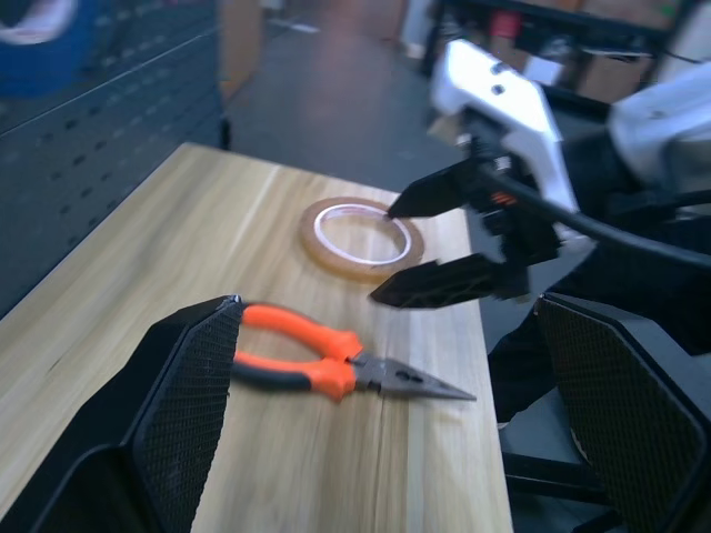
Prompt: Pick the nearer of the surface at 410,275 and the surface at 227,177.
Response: surface at 410,275

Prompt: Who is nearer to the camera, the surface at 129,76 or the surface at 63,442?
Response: surface at 63,442

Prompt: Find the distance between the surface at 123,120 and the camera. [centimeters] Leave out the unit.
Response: 34.8

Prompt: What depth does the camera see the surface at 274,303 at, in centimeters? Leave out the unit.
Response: 30.5

